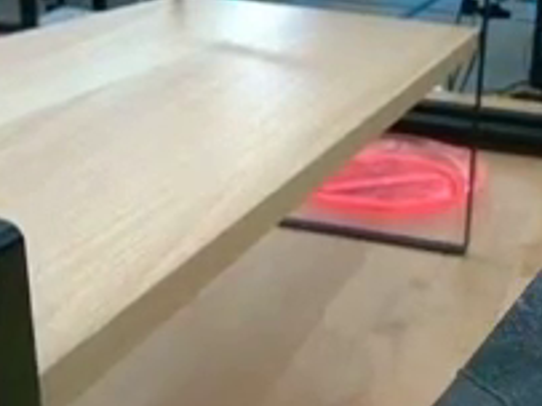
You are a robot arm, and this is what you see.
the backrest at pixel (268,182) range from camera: No backrest visible
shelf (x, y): (68,182)
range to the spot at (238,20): 50.9 cm
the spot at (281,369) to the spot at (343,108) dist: 15.6 cm
